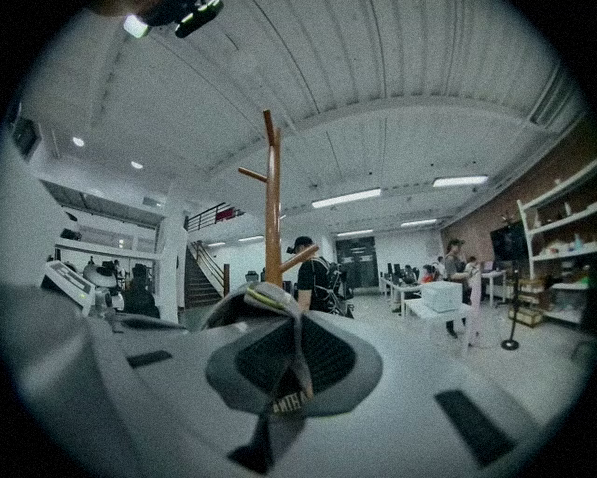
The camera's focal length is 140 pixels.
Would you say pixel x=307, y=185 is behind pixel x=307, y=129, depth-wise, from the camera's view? yes
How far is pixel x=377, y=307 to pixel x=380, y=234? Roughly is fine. 2.5 metres
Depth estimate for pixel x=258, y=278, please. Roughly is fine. 4.5 metres
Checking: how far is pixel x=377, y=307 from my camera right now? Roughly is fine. 3.5 metres
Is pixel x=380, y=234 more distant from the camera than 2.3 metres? yes
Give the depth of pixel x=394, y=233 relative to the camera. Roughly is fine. 4.5 metres
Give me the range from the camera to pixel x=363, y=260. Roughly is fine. 4.9 metres
